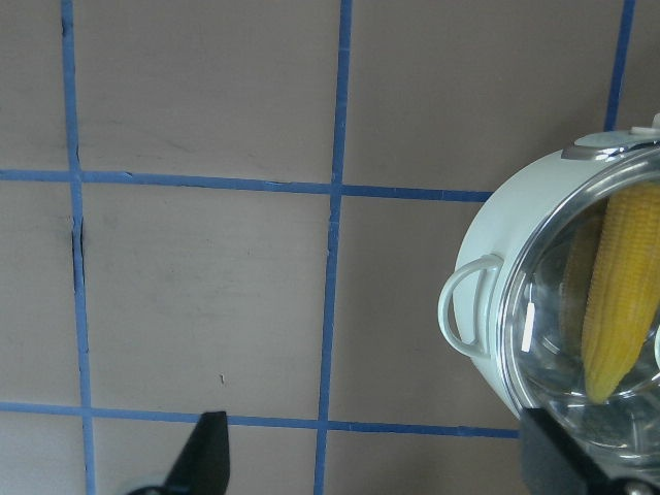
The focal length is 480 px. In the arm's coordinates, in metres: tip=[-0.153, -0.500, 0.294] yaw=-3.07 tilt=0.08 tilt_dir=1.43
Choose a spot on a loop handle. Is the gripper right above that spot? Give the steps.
Loop handle: pixel (464, 310)
Where the gripper would land: (351, 253)
Offset right in the picture ≈ 0.085 m
Offset up in the picture ≈ -0.028 m
Picture right, in the arm's axes = (cos(yaw), sin(yaw)) = (cos(-3.07), sin(-3.07)) = (-0.997, -0.072)
Picture up, in the arm's axes = (-sin(yaw), cos(yaw)) = (0.072, -0.997)
Move = offset right · picture right + offset up · picture up = 0.085 · (-0.997, -0.072) + (-0.028) · (0.072, -0.997) = (-0.087, 0.022) m
Target = tip + move = (-0.153, -0.500) + (-0.087, 0.022) = (-0.240, -0.478) m
Length of the move = √((-0.087)² + 0.022²) = 0.090 m
Lined up (within 0.02 m)? 0.090 ≥ 0.02, so no
